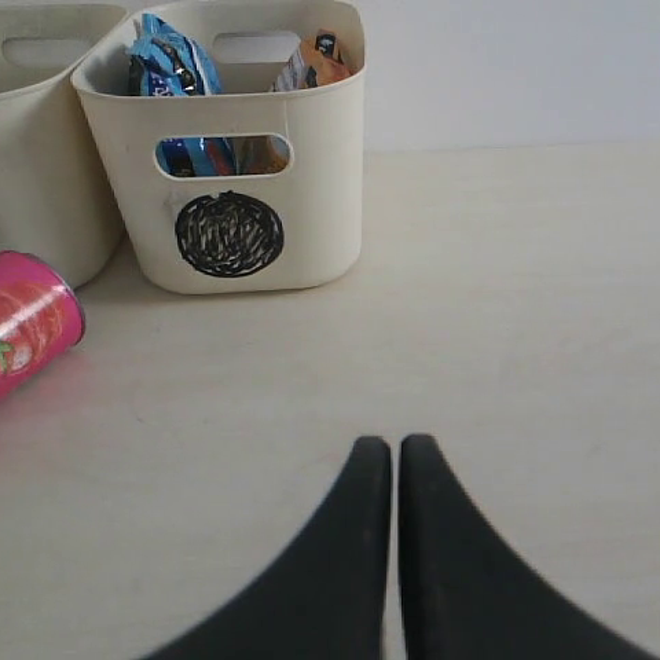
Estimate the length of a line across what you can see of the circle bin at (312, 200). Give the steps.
Real size ≈ 15.8 cm
Opposite edges: (99, 149), (361, 145)
Apparent size = √((361 − 99)² + (149 − 145)²) = 262 px
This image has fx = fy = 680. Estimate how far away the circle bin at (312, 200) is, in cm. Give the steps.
Depth = focal length × real size / apparent size = 680 × 15.8 / 262 = 41.0 cm
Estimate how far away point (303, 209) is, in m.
0.434
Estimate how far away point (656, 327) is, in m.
0.438
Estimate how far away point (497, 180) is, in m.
0.623
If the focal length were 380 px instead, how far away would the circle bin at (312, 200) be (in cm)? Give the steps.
Depth = focal length × real size / apparent size = 380 × 15.8 / 262 = 22.9 cm
